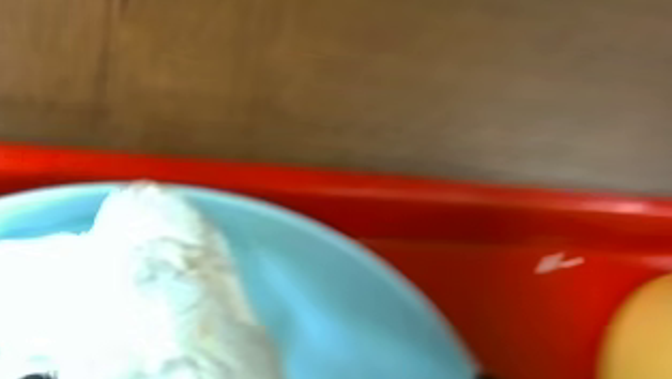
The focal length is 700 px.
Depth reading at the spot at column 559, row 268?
19.6 centimetres.
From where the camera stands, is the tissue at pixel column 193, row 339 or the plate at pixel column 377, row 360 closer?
The tissue, it seems.
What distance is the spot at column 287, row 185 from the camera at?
It's 14.6 centimetres away.
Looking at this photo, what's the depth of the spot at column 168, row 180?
13.6 centimetres or so.
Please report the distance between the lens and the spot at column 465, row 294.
Roughly 18.4 centimetres from the viewpoint.
